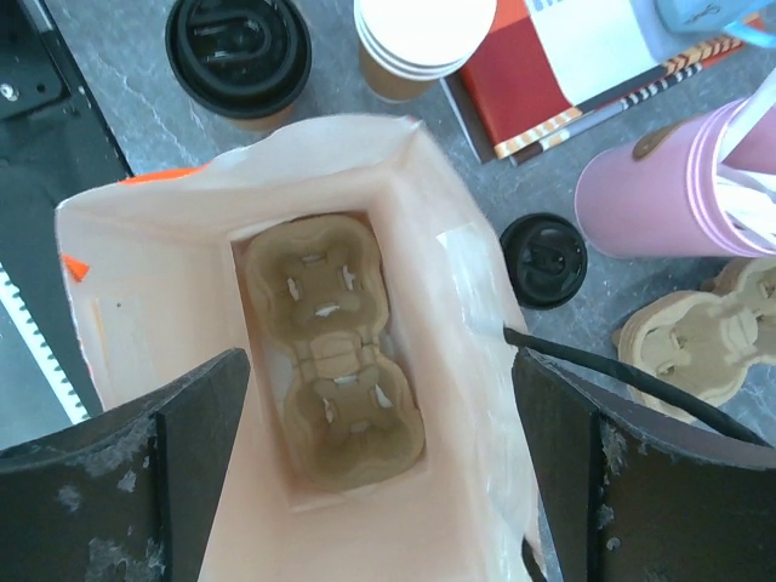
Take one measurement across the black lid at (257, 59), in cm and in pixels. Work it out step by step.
Physical size ~ 8.7 cm
Endpoints: (169, 59), (311, 59)
Size in pixels = 311 - 169 = 142 px
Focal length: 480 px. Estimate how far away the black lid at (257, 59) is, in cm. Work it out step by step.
Distance = focal length * physical size / size in pixels = 480 * 8.7 / 142 = 29.4 cm
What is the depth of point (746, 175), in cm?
33.7
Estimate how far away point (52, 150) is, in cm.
36.4
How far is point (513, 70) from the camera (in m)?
0.419
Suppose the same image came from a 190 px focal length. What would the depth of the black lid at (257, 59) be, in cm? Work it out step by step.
Distance = focal length * physical size / size in pixels = 190 * 8.7 / 142 = 11.6 cm
